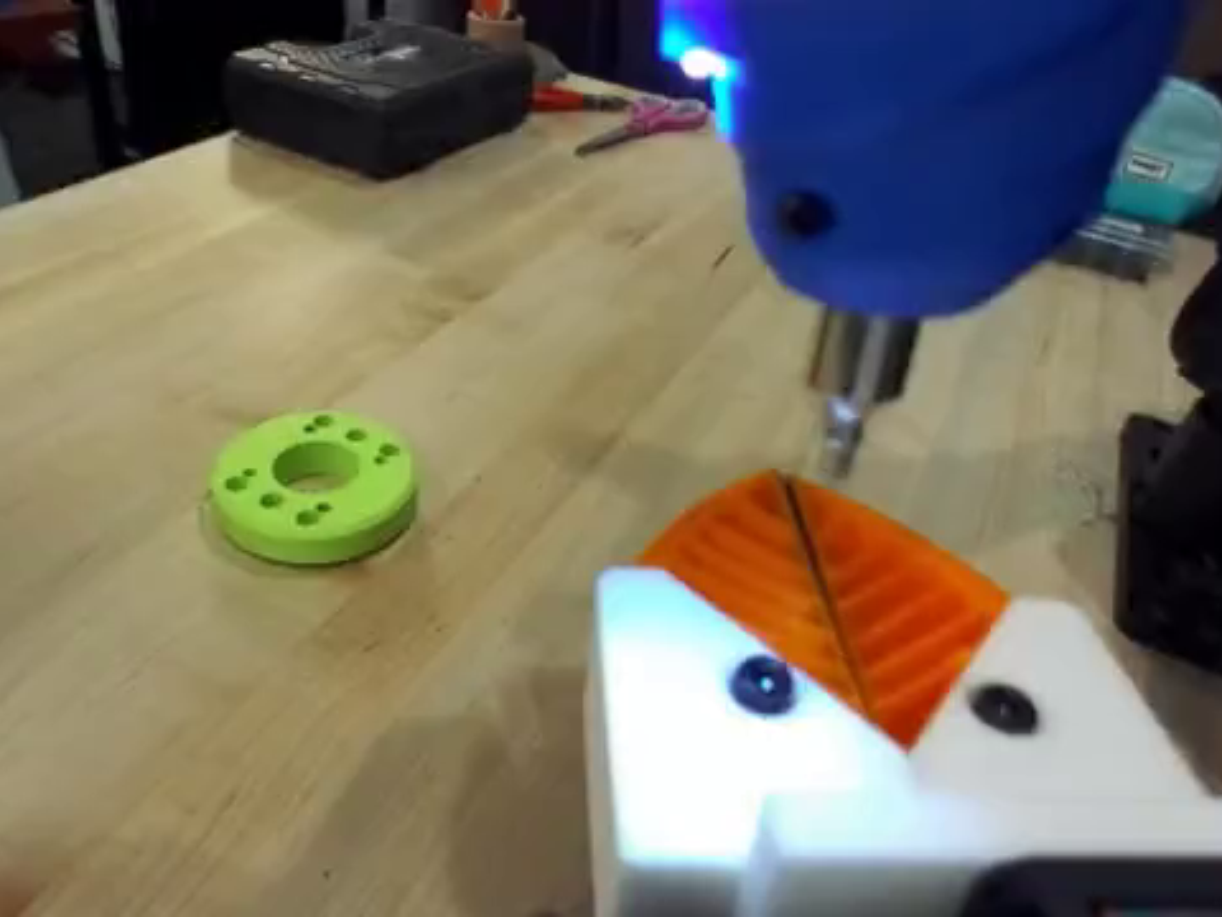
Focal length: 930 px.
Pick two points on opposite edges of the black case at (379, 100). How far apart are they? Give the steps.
Physical size ≈ 26.3 cm
Opposite edges: (238, 129), (532, 69)
Apparent size = √((532 - 238)² + (129 - 69)²) = 300 px
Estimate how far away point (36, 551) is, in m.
0.378
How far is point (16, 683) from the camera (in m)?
0.328
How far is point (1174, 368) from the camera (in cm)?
61.2
